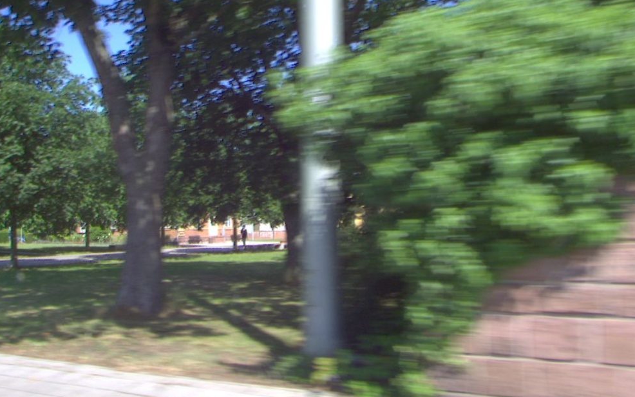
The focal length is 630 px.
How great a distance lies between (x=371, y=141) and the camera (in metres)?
3.96

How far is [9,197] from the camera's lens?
23.9m

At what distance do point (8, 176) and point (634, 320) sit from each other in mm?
20266

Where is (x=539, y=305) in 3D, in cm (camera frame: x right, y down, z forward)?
(126, 60, 388)

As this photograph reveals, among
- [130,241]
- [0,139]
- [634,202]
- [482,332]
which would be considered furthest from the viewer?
[0,139]

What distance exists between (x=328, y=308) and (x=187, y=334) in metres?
1.79

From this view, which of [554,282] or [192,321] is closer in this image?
[554,282]

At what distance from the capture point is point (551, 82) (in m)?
3.60

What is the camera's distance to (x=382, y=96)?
379 cm

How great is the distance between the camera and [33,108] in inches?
835

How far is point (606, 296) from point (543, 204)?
582mm

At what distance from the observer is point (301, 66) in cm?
395

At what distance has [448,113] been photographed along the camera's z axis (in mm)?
3843

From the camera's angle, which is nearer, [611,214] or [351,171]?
[611,214]

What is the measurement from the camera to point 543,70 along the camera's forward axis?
371 cm

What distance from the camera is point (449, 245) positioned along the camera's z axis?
13.0 ft

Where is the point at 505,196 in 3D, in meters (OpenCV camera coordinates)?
(1.08, -0.01, 3.96)

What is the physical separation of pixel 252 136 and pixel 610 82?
2.04 meters

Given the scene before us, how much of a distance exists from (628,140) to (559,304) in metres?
0.93

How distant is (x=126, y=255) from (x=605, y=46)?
7.17 metres

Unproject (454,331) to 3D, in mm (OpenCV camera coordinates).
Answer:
(837, 799, 4071)

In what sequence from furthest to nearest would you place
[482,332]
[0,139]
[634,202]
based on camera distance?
[0,139] → [482,332] → [634,202]

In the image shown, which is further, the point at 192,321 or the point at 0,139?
the point at 0,139
